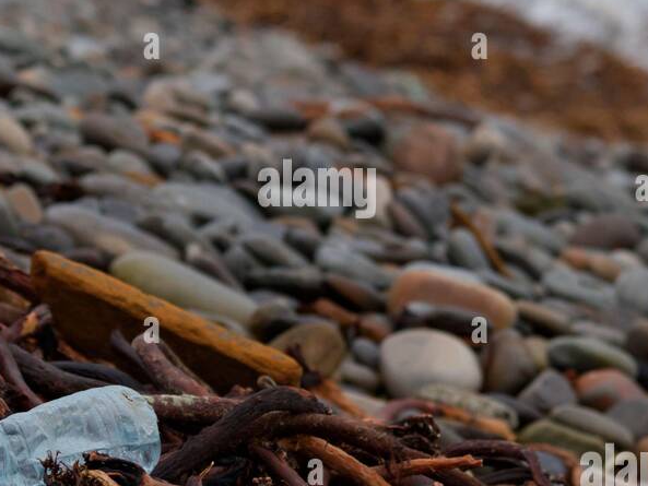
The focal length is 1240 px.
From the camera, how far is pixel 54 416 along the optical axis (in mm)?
2041

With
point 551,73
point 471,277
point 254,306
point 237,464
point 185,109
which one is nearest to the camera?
point 237,464

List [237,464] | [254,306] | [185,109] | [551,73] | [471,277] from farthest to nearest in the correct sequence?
[551,73] → [185,109] → [471,277] → [254,306] → [237,464]

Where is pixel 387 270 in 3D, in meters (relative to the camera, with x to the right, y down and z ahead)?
(0.22, 0.09, 4.24)

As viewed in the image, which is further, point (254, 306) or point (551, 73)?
point (551, 73)

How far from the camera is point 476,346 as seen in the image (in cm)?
392

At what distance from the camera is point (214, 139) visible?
4.97 metres

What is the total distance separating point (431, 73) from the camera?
10.0 meters

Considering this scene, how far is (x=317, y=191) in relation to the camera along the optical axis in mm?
4691

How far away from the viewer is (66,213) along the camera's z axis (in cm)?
373

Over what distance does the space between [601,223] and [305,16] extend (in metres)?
5.46

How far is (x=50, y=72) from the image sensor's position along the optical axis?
551 cm

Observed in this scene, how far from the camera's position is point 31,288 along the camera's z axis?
8.99 feet

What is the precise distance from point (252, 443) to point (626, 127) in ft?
26.6

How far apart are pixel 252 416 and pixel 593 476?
4.68 feet

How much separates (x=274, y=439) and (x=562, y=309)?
97.6 inches

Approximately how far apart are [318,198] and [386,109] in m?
2.02

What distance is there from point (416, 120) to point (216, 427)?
4.57 m

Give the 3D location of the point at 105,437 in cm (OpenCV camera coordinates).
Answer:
(-36, 32, 206)

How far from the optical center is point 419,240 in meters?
4.65

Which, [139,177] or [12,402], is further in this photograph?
[139,177]

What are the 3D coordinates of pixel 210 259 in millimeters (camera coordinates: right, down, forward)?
(-345, 50, 3754)

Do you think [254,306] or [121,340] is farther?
[254,306]
